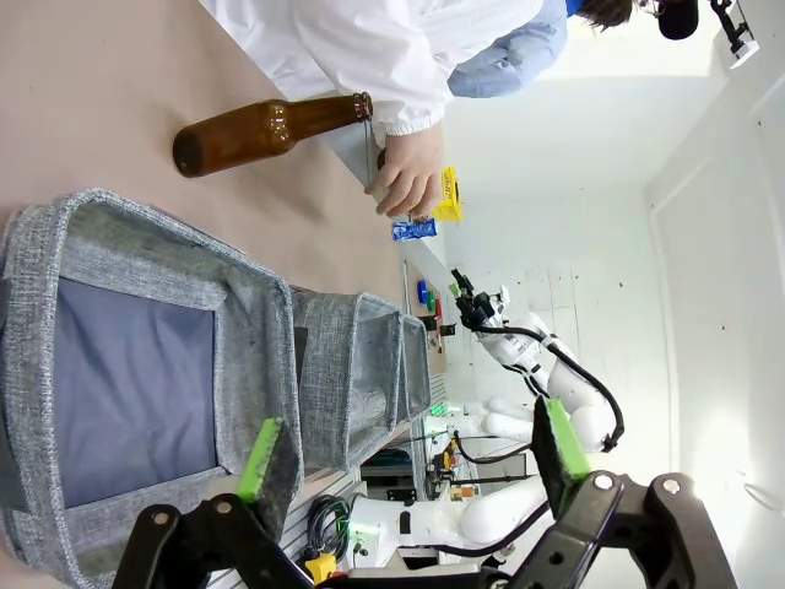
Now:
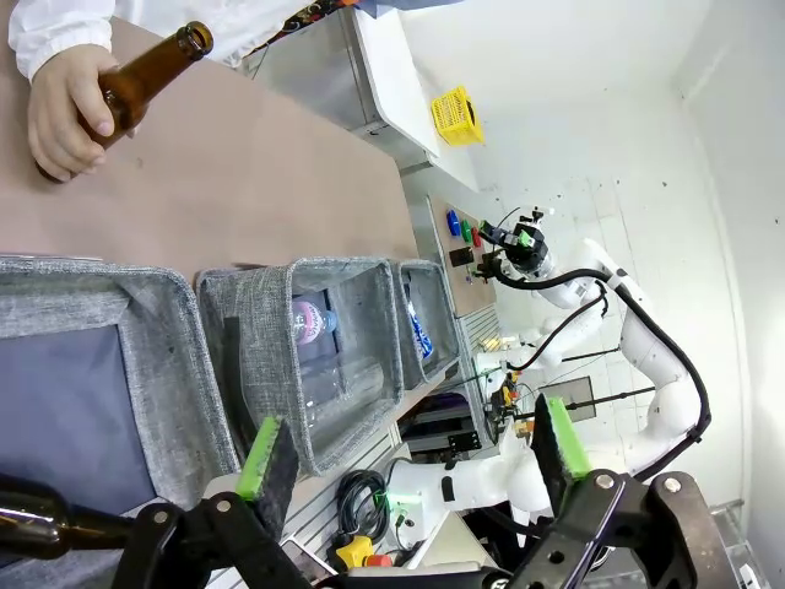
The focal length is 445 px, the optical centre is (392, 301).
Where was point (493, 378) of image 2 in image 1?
[439, 441]
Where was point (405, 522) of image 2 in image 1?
[360, 550]
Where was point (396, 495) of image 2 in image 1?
[356, 524]
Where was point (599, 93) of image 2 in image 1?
[574, 192]
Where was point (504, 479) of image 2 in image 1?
[458, 520]
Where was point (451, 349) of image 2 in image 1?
[423, 400]
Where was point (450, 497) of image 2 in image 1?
[407, 531]
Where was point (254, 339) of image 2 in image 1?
[318, 348]
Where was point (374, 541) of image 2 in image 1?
[336, 561]
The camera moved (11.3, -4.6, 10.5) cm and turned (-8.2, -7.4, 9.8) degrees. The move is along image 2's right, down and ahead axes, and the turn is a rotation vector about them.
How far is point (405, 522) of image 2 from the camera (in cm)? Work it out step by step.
Match in image 1: (360, 550)
Lens distortion: too large to triangulate
Depth by eye ≈ 92.0 cm
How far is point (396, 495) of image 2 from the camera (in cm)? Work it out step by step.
Match in image 1: (356, 524)
Lens distortion: too large to triangulate
Depth by eye ≈ 91.7 cm
